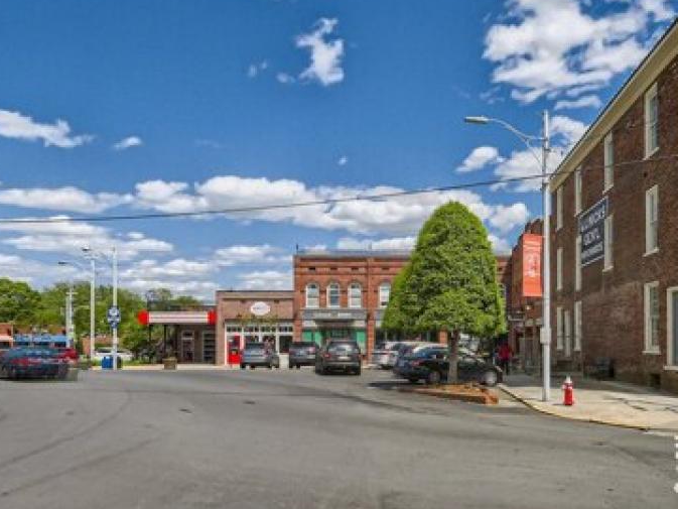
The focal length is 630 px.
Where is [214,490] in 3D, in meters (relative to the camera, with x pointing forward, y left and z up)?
(7.55, 1.46, -2.81)

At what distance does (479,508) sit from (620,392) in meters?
14.6

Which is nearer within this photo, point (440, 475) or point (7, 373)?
point (440, 475)

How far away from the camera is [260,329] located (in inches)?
2248

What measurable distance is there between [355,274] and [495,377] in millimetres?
32512

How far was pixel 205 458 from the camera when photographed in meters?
9.65

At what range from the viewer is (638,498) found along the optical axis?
667 cm

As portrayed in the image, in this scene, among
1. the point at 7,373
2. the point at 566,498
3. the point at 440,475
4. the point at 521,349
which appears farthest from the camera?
the point at 521,349

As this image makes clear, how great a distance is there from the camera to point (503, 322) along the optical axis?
20623 mm

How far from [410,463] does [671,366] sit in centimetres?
1331

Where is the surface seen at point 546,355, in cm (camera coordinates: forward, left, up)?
(1780, -616, -299)

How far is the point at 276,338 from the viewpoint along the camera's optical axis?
187 ft

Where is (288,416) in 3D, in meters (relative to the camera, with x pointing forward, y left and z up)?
(14.68, 1.14, -3.79)

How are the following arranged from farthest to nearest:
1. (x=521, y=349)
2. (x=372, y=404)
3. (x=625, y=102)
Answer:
(x=521, y=349) > (x=625, y=102) > (x=372, y=404)

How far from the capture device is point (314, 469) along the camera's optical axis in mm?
8703

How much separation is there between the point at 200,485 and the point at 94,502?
1.22m

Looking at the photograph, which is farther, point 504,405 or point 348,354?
point 348,354

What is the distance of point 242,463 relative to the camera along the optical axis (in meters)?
9.21

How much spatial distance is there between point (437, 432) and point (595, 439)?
304cm

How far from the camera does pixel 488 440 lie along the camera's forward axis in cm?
1088

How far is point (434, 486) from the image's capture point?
748cm

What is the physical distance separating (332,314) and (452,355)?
33310 millimetres

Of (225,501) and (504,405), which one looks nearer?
(225,501)
